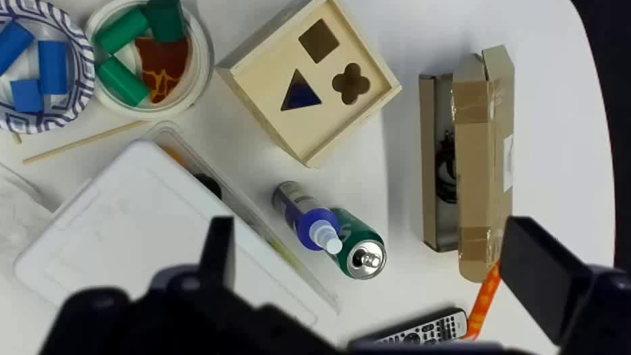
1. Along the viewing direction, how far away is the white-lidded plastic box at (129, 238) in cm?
52.3 cm
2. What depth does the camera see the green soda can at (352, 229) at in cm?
64.1 cm
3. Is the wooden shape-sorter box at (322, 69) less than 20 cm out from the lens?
no
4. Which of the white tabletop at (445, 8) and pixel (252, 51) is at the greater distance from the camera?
the white tabletop at (445, 8)
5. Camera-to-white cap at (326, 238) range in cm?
53.5 cm
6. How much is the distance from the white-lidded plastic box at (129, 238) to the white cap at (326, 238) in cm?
21.4 cm
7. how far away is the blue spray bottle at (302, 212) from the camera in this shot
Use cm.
57.0 cm
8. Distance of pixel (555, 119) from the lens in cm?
83.3 cm
